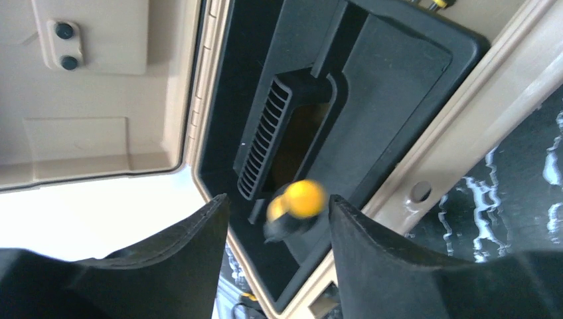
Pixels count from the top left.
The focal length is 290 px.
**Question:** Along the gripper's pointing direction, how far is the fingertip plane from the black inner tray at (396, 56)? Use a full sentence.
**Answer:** Counting only the direction the gripper points, the black inner tray at (396, 56) is ahead of the jaw tips by 0.094 m.

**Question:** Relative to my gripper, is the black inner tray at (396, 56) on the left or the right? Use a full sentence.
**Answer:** In this image, the black inner tray at (396, 56) sits on the gripper's right.

